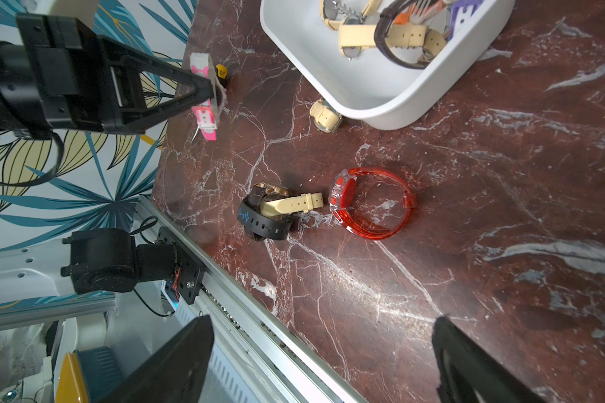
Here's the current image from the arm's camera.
**Question:** In gripper terms, how much left/right and up/down until the tool tip points at the pink watch at (206, 115)?
**Answer:** Left 112 mm / up 56 mm.

**Question:** What's the left-right separation from the fingertips to the red watch at (371, 202)?
**Answer:** Right 53 mm.

**Question:** Give me the depth of the red watch at (371, 202).
**Answer:** 232 mm.

